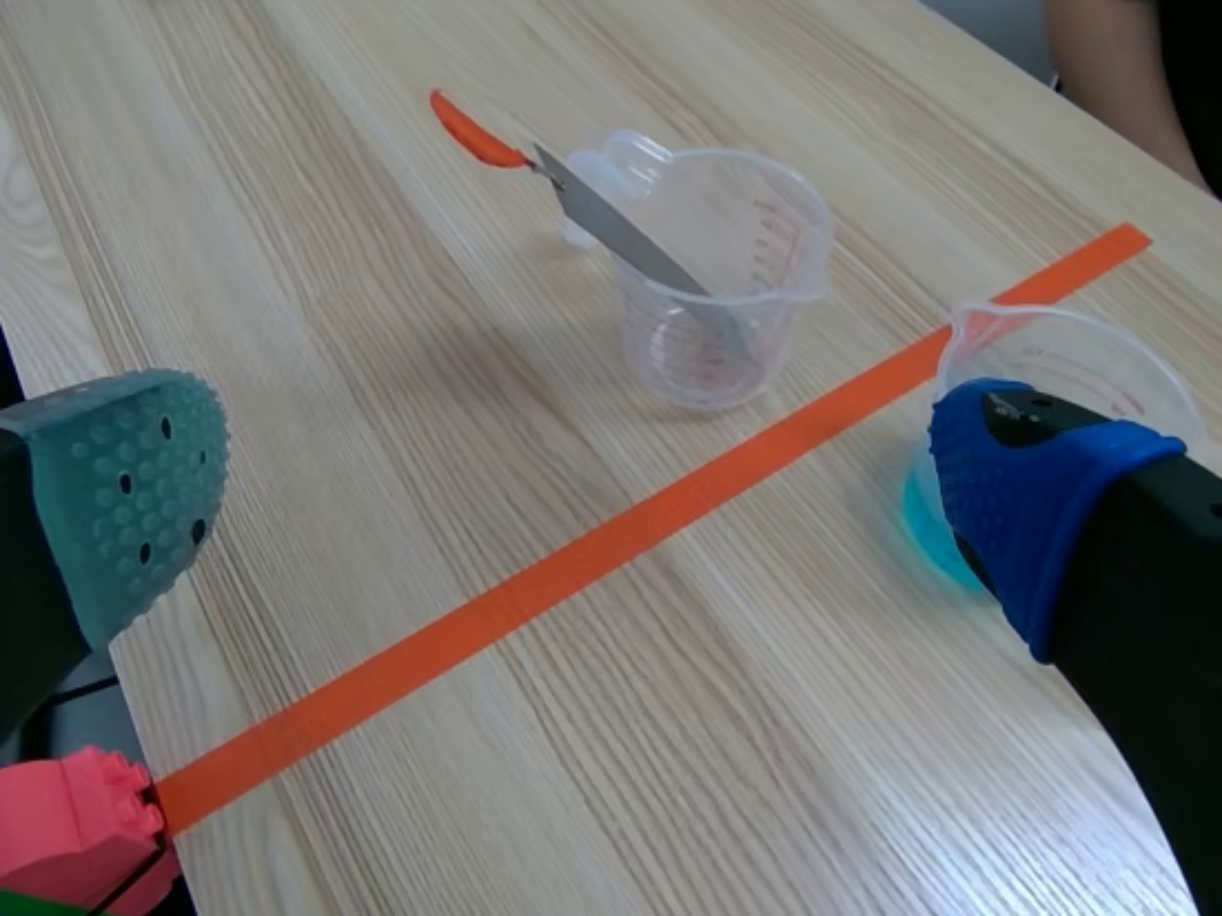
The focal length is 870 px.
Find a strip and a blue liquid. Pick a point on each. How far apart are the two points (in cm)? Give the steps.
Strip: pixel (329, 710), depth ≈ 31.6 cm
Blue liquid: pixel (930, 533), depth ≈ 34.9 cm
Offset across the image ≈ 23.8 cm
Depth offset = 34.9 - 31.6 = 3.3 cm
Straight-line distance = sqrt(offset across the image^2 + depth offset^2) = sqrt(23.8^2 + 3.3^2) = 24.0 cm
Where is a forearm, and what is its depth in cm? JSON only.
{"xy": [1103, 34], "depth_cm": 69.0}
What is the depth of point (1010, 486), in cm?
9.7
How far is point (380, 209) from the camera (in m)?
0.473
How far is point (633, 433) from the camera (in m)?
0.395
